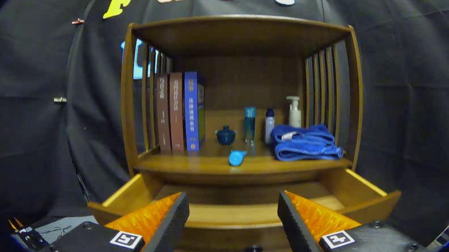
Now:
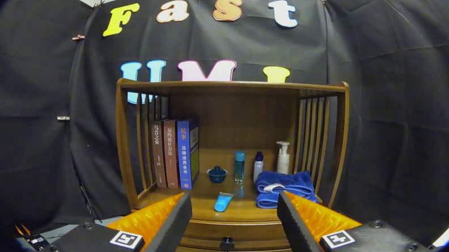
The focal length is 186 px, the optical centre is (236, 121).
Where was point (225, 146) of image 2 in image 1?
[233, 107]
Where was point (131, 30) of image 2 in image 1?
[132, 11]
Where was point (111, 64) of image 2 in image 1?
[111, 43]
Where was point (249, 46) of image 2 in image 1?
hidden
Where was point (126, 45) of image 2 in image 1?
[126, 25]
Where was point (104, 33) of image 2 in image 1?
[104, 15]
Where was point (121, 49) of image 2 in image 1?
[121, 28]
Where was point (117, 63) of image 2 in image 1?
[116, 41]
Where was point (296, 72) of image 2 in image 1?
hidden
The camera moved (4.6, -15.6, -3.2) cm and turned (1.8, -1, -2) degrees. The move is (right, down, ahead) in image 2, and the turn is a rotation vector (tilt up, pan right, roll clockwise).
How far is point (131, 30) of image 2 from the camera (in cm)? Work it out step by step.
Match in image 1: (132, 11)
Lens distortion: too large to triangulate
Estimated depth ≈ 100.5 cm
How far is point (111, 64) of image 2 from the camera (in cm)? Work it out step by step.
Match in image 1: (111, 43)
Lens distortion: too large to triangulate
Estimated depth ≈ 101.1 cm
